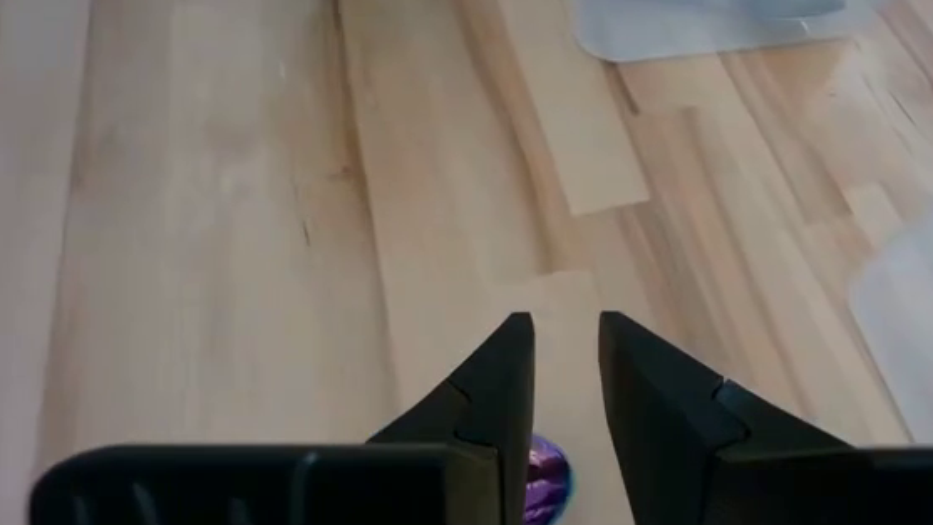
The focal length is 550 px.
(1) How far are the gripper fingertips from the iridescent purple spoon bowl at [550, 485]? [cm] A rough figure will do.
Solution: around 10 cm
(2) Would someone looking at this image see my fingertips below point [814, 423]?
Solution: no
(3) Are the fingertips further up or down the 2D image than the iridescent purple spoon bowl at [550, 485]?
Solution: up
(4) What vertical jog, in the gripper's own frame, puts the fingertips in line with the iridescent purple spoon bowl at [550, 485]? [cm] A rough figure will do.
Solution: 9 cm down
